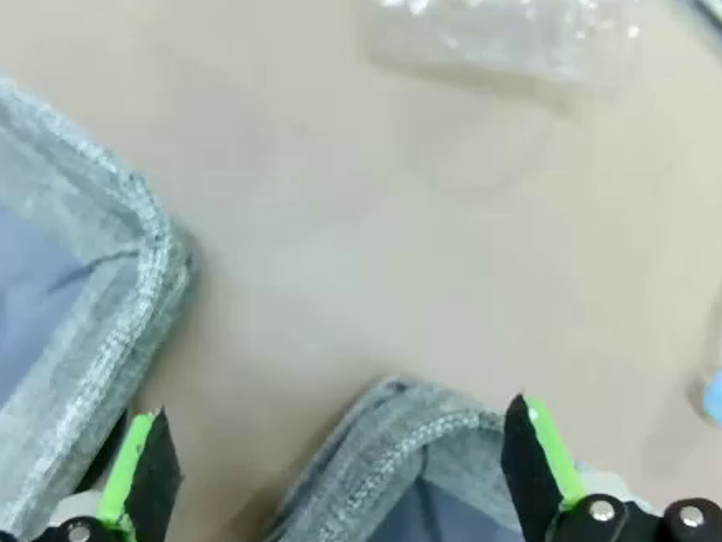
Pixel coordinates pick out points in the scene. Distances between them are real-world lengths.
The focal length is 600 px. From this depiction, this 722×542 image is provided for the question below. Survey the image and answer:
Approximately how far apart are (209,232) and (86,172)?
0.08m

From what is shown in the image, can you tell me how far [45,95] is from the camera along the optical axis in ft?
0.78

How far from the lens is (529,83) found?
283 mm

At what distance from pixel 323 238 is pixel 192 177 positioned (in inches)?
2.41

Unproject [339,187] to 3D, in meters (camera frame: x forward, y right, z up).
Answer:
(0.259, -0.009, 0.036)

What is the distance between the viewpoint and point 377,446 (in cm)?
18.1

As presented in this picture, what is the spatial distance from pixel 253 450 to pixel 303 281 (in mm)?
73

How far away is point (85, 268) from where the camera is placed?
0.23m

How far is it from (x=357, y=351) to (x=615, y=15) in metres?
0.18

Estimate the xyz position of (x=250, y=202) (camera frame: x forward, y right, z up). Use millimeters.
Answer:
(250, -46, 29)

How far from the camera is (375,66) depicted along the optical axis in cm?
26.9

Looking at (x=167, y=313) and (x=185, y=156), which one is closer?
(x=167, y=313)

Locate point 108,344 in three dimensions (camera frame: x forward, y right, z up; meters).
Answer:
(0.158, -0.070, -0.021)

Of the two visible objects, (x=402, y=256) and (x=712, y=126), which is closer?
(x=402, y=256)

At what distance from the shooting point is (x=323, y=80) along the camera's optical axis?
0.26 meters

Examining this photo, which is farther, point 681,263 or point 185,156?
point 681,263

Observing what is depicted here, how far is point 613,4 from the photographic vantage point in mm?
221

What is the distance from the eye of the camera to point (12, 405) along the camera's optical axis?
214mm

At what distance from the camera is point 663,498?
0.28 metres

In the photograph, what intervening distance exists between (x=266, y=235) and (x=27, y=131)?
10.9 cm

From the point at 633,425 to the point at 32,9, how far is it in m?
0.36

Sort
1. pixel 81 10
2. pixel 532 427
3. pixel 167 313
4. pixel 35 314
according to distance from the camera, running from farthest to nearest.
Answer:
pixel 81 10, pixel 35 314, pixel 167 313, pixel 532 427

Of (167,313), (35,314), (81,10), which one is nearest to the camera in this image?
(167,313)
